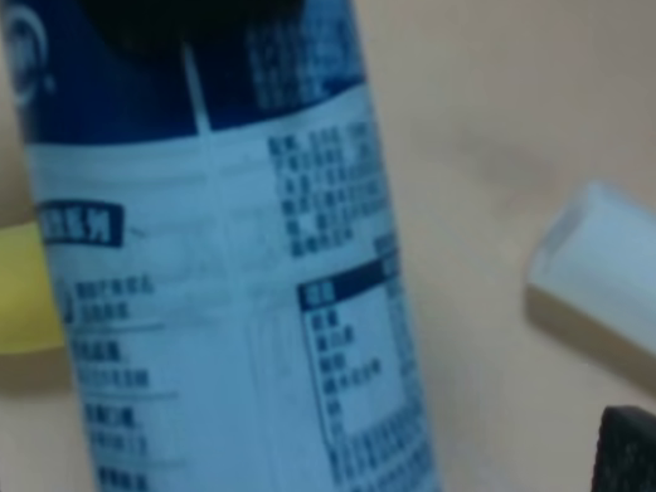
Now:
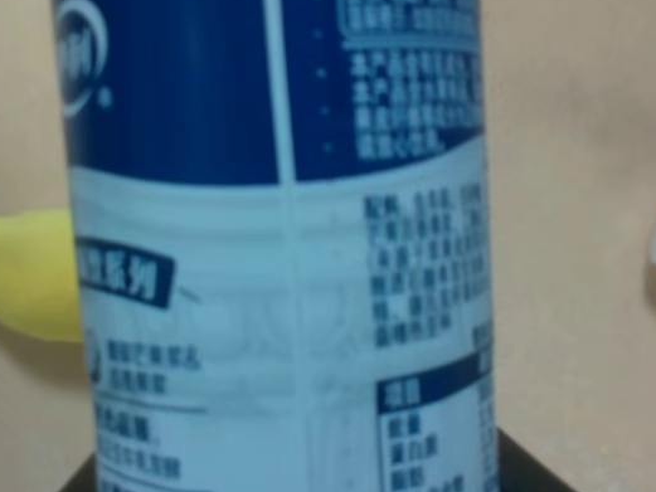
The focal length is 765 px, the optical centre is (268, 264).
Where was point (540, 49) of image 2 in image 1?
[434, 94]
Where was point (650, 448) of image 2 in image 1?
[530, 450]
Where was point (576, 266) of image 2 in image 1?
[465, 287]
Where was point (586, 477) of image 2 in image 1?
[474, 476]
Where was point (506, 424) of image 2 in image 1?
hidden
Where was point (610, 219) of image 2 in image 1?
[494, 246]
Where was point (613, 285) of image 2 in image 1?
[498, 304]
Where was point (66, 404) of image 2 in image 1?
out of view
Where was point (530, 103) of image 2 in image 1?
[426, 142]
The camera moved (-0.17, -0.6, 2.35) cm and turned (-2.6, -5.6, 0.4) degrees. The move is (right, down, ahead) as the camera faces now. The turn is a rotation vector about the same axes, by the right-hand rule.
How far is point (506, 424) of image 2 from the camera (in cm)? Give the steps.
In image 1: hidden, so can't triangulate
Estimated depth ~ 27.8 cm
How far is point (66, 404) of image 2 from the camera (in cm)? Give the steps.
In image 1: out of view, so can't triangulate
Estimated depth ~ 26.6 cm
